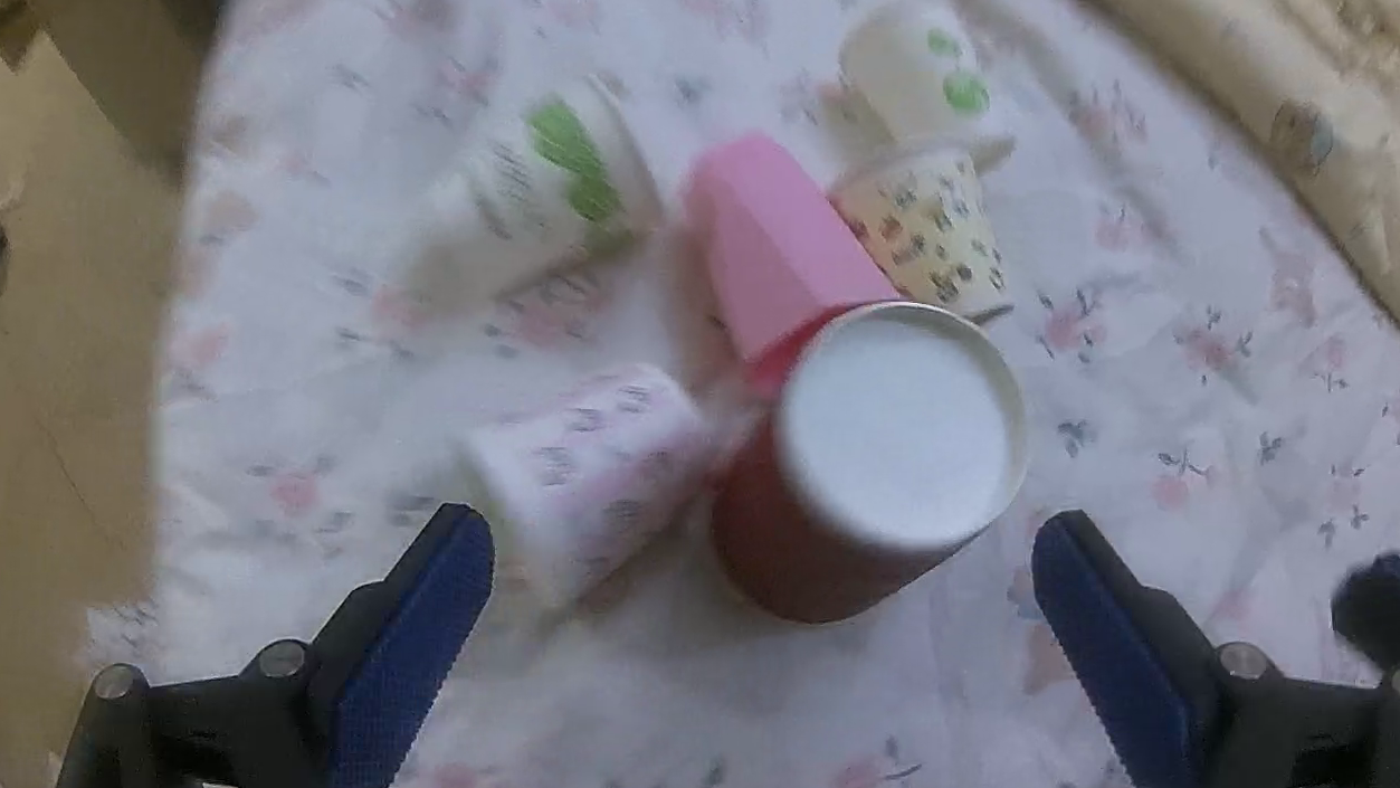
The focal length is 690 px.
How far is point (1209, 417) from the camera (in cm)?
30.2
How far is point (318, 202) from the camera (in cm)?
27.4
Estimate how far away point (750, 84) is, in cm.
35.5
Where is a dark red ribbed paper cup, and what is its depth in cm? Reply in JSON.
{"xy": [847, 491], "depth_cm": 14.1}
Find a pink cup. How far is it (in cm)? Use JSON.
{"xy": [778, 254], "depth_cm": 24.4}
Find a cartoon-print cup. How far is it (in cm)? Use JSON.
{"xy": [924, 220], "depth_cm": 25.7}
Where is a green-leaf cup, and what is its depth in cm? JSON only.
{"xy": [913, 78], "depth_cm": 30.6}
